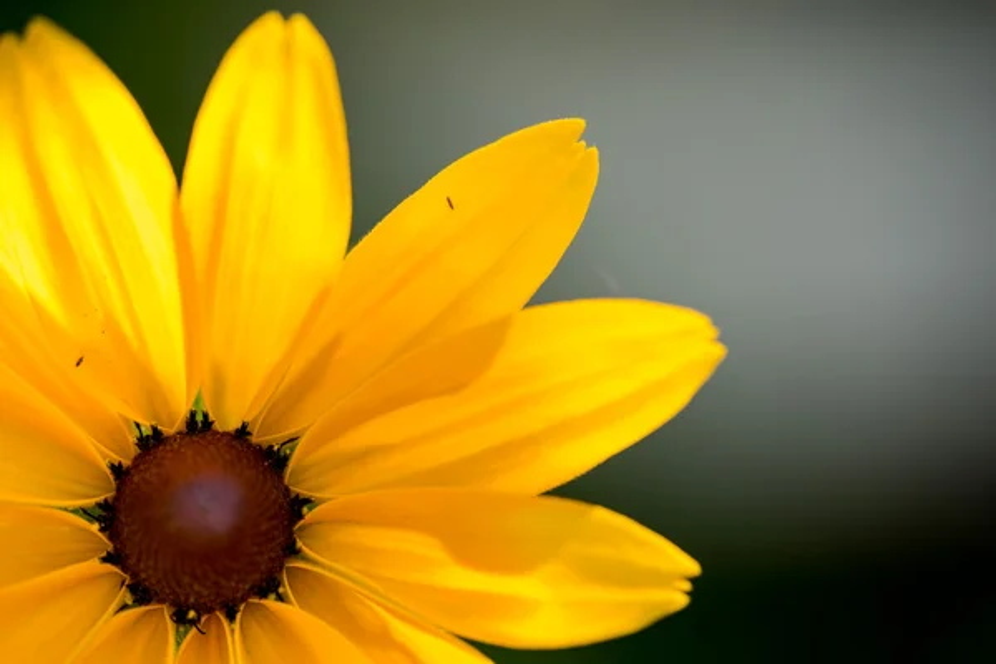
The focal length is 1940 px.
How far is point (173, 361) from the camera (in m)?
0.170
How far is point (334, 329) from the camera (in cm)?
16.8
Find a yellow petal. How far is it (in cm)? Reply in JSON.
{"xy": [515, 404], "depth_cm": 16.7}
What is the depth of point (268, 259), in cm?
16.7
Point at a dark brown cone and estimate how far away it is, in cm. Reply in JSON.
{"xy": [201, 522], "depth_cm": 16.8}
